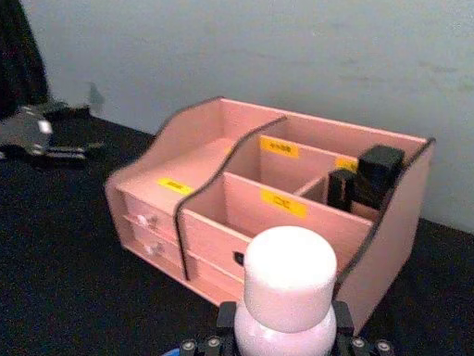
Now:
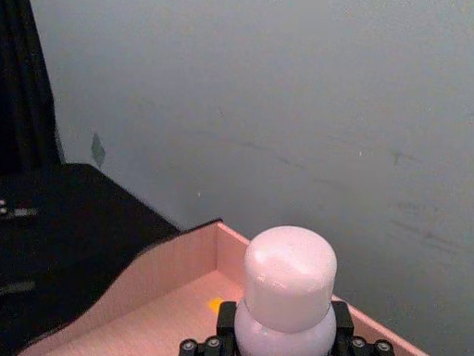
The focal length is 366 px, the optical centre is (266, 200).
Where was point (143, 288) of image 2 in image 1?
[178, 143]
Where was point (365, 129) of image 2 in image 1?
[314, 13]
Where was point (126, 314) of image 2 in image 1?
[169, 161]
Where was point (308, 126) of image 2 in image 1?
[275, 23]
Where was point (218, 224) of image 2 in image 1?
[221, 99]
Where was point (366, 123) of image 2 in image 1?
[314, 9]
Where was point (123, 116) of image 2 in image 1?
[119, 58]
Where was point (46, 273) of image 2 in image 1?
[87, 178]
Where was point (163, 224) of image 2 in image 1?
hidden
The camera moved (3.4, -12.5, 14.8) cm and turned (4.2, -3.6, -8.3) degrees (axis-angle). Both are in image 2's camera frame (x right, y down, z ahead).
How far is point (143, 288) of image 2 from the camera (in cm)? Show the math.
Match in image 1: (178, 143)
Lens distortion: small
Corrected for the turn = (178, 143) rotated by (-4.2, 3.6, 8.3) degrees = (210, 161)
Parallax in y = 161 - 288 = -127 px
Pixels from centre = 161 - 200 = -39 px
Depth = (focal length * move down - pixels from centre * move ahead) / parallax = (366 * (-12.5) - (-39) * 14.8) / (-127) = (-4575 - (-577.2)) / (-127) = -3997.8 / (-127) = 31.5 cm
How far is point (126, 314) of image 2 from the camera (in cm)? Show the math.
Match in image 1: (169, 161)
Lens distortion: small
Corrected for the turn = (169, 161) rotated by (-4.2, 3.6, 8.3) degrees = (198, 177)
Parallax in y = 177 - 314 = -137 px
Pixels from centre = 177 - 200 = -23 px
Depth = (focal length * move down - pixels from centre * move ahead) / parallax = (366 * (-12.5) - (-23) * 14.8) / (-137) = (-4575 - (-340.4)) / (-137) = -4234.6 / (-137) = 30.9 cm
